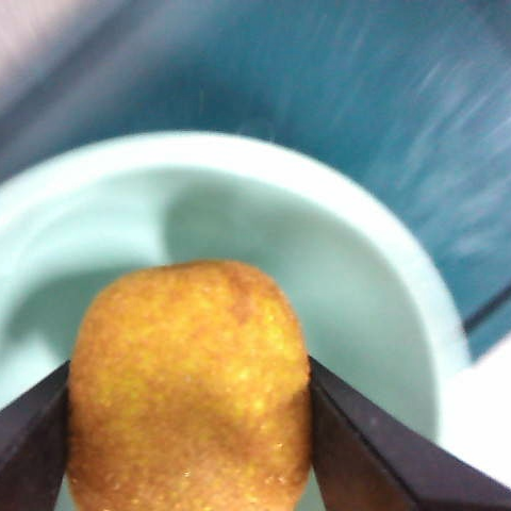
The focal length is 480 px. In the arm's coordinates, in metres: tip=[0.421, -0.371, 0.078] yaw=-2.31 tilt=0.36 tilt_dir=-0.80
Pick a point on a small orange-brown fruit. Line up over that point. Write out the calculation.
Small orange-brown fruit: at (192, 389)
Going straight down, the gripper lands at: (194, 372)
Gap right in the image ≈ -0.001 m
Gap up in the image ≈ 0.003 m
Image right, in the arm's axes = (cos(yaw), sin(yaw)) = (cos(-2.31), sin(-2.31)) = (-0.674, -0.739)
Image up, in the arm's axes = (-sin(yaw), cos(yaw)) = (0.739, -0.674)
Move = gap right × image right + gap up × image up = -0.001 × (-0.674, -0.739) + 0.003 × (0.739, -0.674) = (0.003, -0.001) m
Goal = tip + move = (0.421, -0.371) + (0.003, -0.001) = (0.424, -0.372) m
Length of the move = √(0.003² + (-0.001)²) = 0.003 m
Lined up before moving (within 0.02 m)? 0.003 < 0.02, so yes
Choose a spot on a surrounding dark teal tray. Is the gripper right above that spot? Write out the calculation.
Surrounding dark teal tray: at (438, 118)
Going straight down, the gripper lands at: (194, 372)
Gap right in the image ≈ 0.082 m
Gap up in the image ≈ 0.075 m
Image right, in the arm's axes = (cos(yaw), sin(yaw)) = (cos(-2.31), sin(-2.31)) = (-0.674, -0.739)
Image up, in the arm's axes = (-sin(yaw), cos(yaw)) = (0.739, -0.674)
Move = gap right × image right + gap up × image up = 0.082 × (-0.674, -0.739) + 0.075 × (0.739, -0.674) = (0.000, -0.111) m
Goal = tip + move = (0.421, -0.371) + (0.000, -0.111) = (0.421, -0.482) m
Length of the move = √(0.000² + (-0.111)²) = 0.111 m
Lined up (within 0.02 m)? 0.111 ≥ 0.02, so no
